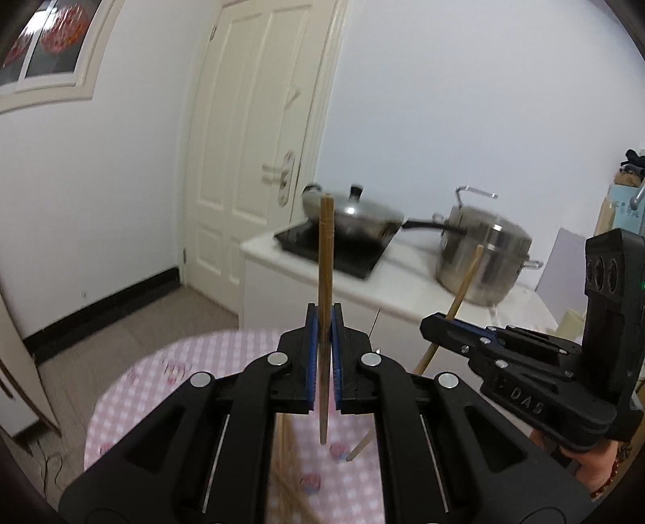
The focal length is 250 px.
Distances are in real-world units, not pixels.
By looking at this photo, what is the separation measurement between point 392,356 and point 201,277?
1424 mm

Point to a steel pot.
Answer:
[483, 254]

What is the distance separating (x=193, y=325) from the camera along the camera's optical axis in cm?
129.2

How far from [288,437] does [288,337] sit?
0.932 ft

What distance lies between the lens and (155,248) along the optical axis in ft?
4.650

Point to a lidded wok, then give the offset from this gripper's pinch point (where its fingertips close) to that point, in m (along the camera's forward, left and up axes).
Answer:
[354,217], offset (0.488, -0.075, 0.112)

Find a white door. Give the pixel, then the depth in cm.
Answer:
[258,161], 113.0 cm

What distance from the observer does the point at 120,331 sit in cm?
103.2

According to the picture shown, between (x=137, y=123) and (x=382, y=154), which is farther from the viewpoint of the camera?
(x=137, y=123)

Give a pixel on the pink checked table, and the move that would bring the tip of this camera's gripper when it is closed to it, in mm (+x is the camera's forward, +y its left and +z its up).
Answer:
(181,362), offset (208, 241, -158)

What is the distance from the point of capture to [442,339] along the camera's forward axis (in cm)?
13.9

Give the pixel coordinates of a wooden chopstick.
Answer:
[325, 258]

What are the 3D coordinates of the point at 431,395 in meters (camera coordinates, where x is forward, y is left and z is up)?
(0.063, -0.034, -0.046)

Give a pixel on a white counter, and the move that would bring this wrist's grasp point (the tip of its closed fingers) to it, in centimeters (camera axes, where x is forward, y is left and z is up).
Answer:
[386, 290], offset (45.6, -15.1, -6.6)

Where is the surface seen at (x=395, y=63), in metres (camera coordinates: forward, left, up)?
(0.764, -0.282, 0.740)

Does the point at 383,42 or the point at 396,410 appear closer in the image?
the point at 396,410

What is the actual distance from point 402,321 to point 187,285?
165.0cm

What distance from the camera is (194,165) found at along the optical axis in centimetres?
132.0

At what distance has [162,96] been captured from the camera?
1.044m

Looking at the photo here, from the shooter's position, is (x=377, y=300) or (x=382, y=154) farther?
(x=382, y=154)

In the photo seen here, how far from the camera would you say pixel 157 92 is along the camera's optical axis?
3.286 ft

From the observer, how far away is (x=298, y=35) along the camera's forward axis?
0.861 meters

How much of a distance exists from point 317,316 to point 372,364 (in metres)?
0.037
